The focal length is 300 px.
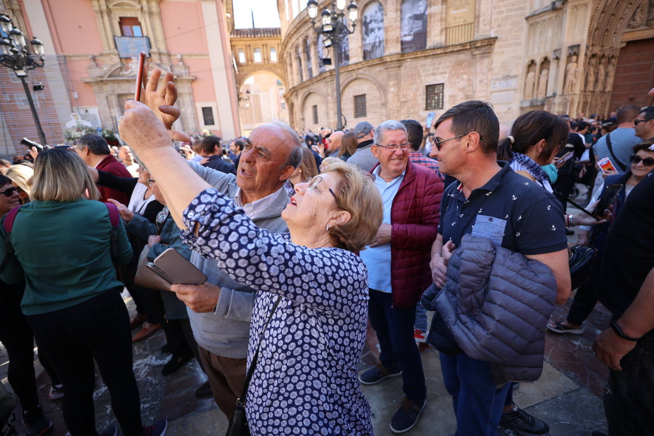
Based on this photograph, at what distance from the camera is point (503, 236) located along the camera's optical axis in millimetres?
1562

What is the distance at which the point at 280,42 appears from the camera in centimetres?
3456

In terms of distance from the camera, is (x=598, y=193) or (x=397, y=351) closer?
(x=397, y=351)

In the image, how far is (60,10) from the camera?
18.7m

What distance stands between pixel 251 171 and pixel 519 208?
1.45m

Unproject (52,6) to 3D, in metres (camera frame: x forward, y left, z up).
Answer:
(18.47, 17.20, 13.21)

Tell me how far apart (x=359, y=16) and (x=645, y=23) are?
14350 millimetres

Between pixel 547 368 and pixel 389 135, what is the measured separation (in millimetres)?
2643

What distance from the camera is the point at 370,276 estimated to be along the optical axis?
2443 mm

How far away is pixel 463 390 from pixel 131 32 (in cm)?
2716

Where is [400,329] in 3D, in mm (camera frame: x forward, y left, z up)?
(2279, -564, -862)

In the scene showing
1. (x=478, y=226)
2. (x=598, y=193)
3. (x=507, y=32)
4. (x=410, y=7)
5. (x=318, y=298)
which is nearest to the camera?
(x=318, y=298)

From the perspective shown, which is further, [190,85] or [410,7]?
[190,85]

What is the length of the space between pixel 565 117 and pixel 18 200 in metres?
13.9

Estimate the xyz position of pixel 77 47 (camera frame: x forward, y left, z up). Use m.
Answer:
(19.19, 16.23, 11.06)

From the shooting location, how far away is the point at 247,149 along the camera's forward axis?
176cm

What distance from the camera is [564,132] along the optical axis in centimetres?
217

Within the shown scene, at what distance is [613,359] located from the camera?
1.58 m

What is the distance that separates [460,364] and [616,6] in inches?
672

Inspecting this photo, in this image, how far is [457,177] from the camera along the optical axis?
1.76m

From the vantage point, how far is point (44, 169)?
1900 millimetres

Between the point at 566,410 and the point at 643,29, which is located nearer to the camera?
the point at 566,410

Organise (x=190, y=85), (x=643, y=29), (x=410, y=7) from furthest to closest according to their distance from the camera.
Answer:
(x=190, y=85) > (x=410, y=7) > (x=643, y=29)
